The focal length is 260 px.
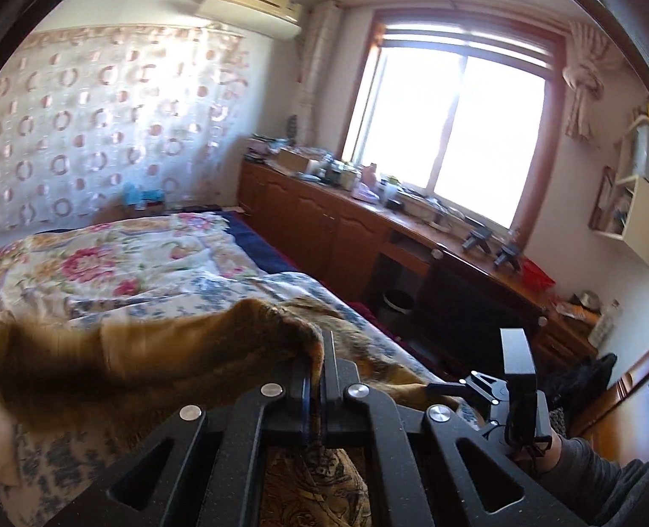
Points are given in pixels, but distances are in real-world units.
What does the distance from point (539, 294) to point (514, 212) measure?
53.3cm

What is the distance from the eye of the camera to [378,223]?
4.607ft

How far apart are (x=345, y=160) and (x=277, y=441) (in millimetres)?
2066

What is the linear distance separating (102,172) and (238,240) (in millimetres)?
1243

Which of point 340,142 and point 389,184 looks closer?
point 389,184

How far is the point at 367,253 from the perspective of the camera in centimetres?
148.2

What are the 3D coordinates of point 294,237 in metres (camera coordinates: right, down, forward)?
(-0.207, -0.182, 1.827)

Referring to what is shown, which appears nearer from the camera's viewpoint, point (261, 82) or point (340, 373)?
point (340, 373)

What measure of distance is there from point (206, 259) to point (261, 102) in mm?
1657

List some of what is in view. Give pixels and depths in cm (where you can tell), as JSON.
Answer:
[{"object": "brown cloth", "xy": [152, 350]}, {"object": "pink-flowered quilt", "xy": [110, 253], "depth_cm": 82.2}, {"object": "wooden cabinet run", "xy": [344, 227], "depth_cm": 155.0}, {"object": "sleeve", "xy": [599, 478]}]

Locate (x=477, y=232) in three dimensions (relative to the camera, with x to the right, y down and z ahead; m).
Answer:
(0.833, -0.179, 1.254)

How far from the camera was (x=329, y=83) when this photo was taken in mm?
1796

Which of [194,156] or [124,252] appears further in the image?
[194,156]

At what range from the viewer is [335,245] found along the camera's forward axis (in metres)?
1.61

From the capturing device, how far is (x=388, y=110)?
165.2 centimetres

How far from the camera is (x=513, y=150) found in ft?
3.85

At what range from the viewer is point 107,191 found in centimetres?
133.8

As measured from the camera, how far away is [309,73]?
1.72m
